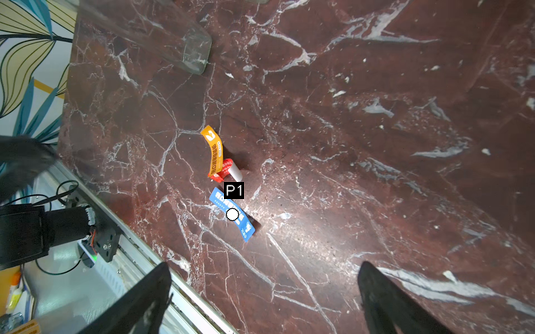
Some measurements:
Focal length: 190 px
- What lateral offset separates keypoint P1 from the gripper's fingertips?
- 4.3 cm to the left.
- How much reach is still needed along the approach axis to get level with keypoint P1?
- 13.8 cm.
